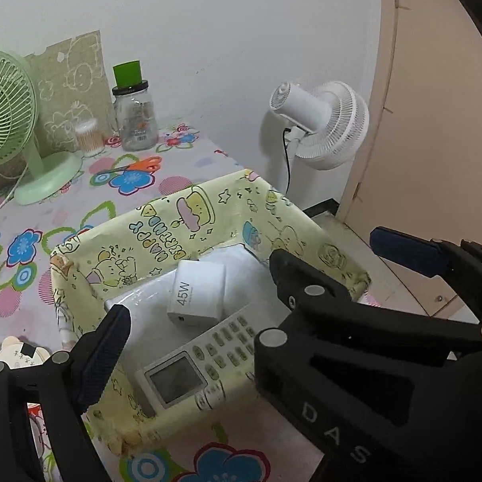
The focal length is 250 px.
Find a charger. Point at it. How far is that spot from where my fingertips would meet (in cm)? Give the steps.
Where the fingertips would meet: at (209, 306), depth ≈ 13.1 cm
Charger: at (199, 281), depth ≈ 22.0 cm
Forward = object depth − fingertip depth = 22.0 − 13.1 = 8.9 cm
Right of the fingertips ≈ -0.9 cm
Down from the fingertips ≈ 0.0 cm
Total distance = √(forward² + right² + down²) = √(8.9² + (-0.9)² + 0.0²) = 8.9 cm
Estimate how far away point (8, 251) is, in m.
0.30
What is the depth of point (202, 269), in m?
0.23
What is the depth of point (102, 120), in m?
0.50
